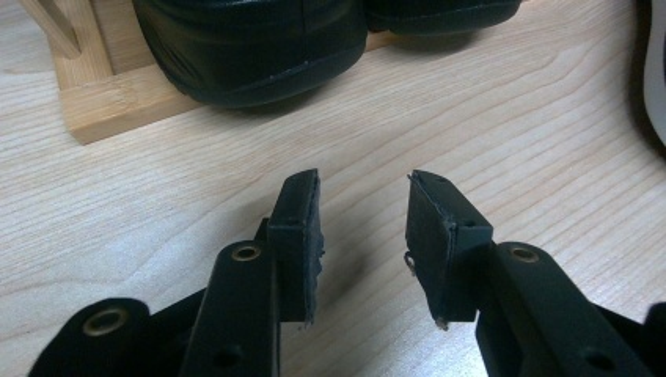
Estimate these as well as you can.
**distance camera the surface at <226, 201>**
12.8 centimetres

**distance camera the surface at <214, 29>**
9.8 centimetres

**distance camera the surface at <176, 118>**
14.1 centimetres

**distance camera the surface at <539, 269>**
6.5 centimetres

